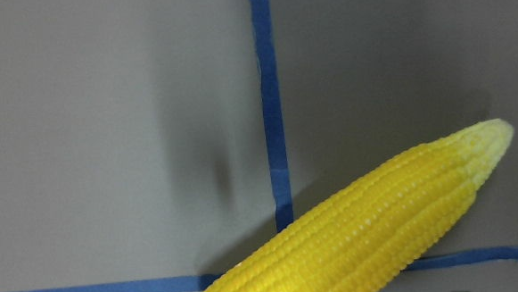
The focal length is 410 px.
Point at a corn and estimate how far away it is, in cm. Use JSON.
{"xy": [312, 274], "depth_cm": 18.4}
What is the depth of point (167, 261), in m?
0.236
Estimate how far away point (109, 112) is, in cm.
22.3
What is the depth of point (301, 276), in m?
0.184
